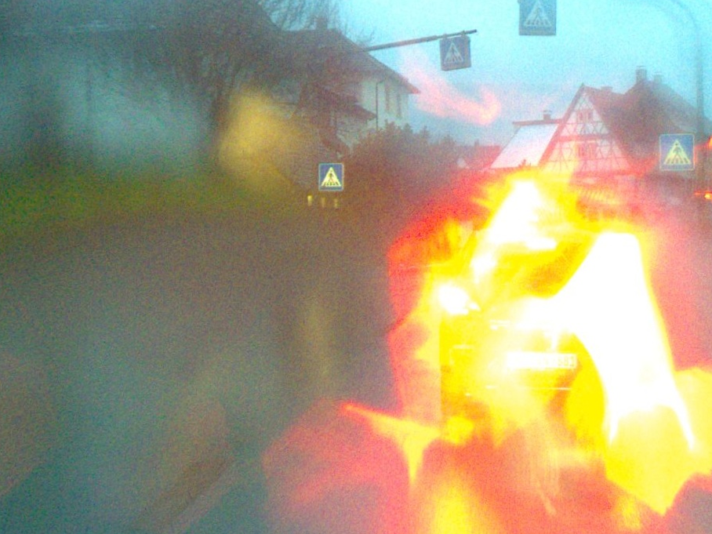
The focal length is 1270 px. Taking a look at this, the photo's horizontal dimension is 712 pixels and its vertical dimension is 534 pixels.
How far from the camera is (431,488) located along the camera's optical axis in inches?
363

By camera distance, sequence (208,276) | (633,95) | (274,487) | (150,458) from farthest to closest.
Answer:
(633,95) > (208,276) > (150,458) > (274,487)

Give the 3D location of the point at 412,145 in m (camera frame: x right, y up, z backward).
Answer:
(2.04, 4.14, -45.25)

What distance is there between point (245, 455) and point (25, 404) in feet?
10.6

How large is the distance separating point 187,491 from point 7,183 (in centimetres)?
3523

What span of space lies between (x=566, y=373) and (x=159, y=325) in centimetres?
890

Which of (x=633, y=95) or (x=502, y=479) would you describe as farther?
(x=633, y=95)

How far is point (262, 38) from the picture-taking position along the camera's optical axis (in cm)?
2742

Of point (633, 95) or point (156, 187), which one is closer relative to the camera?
point (633, 95)

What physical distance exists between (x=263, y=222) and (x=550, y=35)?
19.2 meters

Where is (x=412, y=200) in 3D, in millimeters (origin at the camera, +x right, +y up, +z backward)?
(2006, 2231, -44363)

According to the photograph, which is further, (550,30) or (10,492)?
(550,30)

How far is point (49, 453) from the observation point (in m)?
8.48

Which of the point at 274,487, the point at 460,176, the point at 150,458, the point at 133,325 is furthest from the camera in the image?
the point at 460,176

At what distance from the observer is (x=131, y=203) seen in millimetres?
41360

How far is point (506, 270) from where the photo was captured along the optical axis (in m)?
9.43

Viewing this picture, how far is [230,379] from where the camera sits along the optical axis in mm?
12348

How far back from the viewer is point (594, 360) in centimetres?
924

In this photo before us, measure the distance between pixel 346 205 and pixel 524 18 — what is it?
35.7 feet

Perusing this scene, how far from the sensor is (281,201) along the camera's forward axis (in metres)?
41.0

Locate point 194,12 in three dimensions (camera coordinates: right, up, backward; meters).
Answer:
(-3.28, 4.98, -26.14)

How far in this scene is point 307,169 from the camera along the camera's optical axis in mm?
36666

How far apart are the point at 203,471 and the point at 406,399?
83.2 inches
